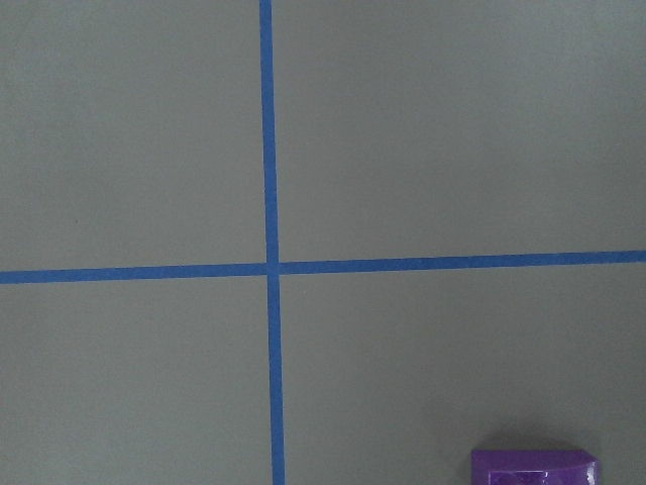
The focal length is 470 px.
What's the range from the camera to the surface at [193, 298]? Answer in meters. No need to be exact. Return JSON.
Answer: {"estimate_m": 0.38}
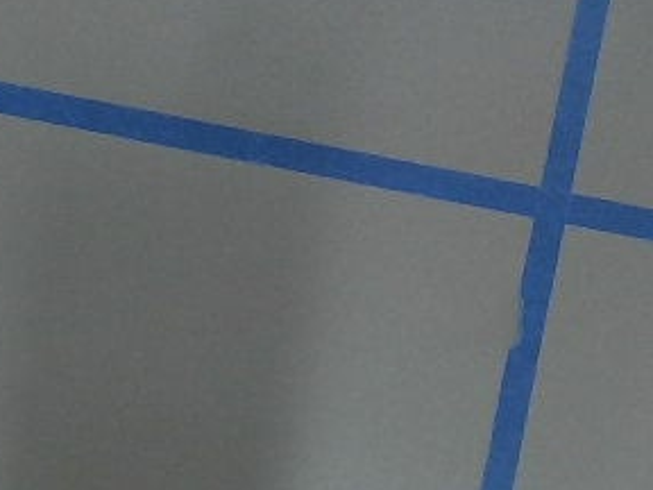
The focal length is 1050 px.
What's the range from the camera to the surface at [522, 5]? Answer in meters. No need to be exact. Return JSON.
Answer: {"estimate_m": 0.33}
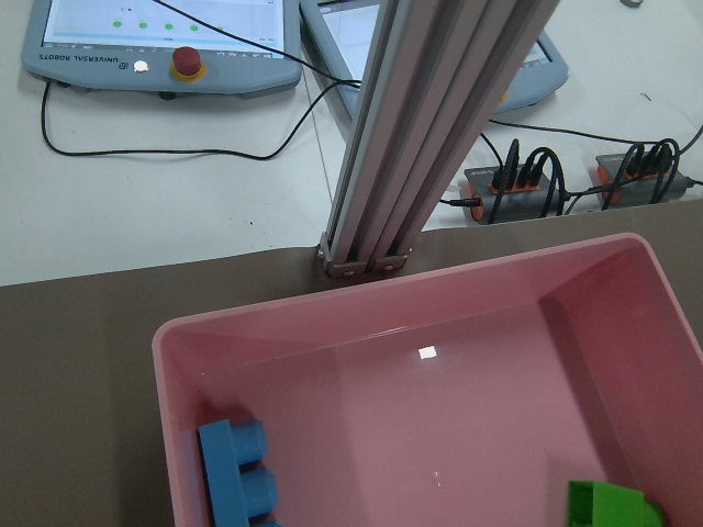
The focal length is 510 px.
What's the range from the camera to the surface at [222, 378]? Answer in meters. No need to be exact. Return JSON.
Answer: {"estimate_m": 0.37}
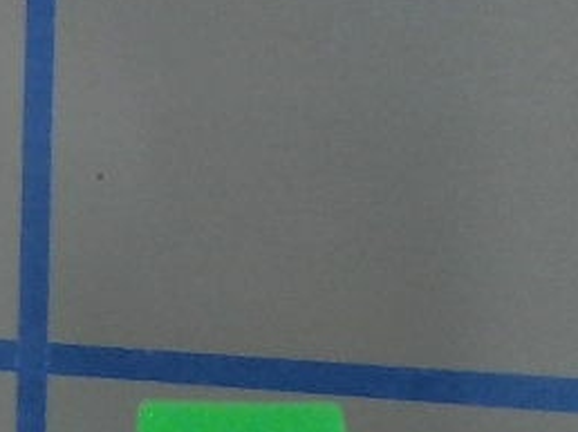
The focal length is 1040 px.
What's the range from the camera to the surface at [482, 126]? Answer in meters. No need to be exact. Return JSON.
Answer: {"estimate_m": 0.31}
